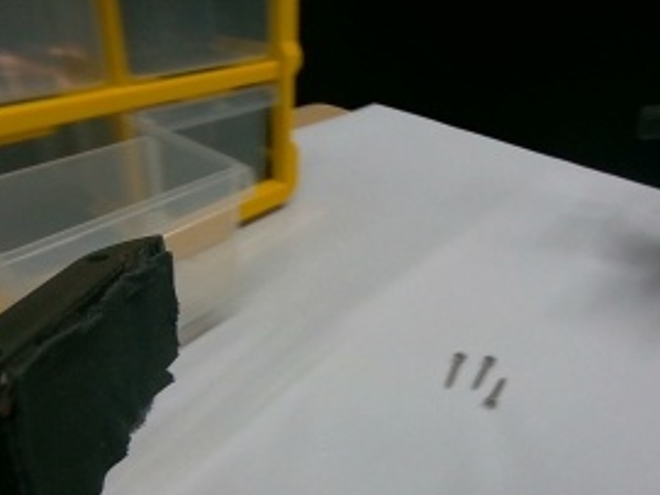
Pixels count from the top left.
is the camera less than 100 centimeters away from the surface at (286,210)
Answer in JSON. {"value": true}
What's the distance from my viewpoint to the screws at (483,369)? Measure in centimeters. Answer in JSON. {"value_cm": 29.8}
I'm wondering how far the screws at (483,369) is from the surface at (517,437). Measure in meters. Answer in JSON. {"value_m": 0.047}
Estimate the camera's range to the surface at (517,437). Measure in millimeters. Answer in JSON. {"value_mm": 259}
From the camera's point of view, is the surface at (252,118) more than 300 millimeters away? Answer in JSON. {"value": true}
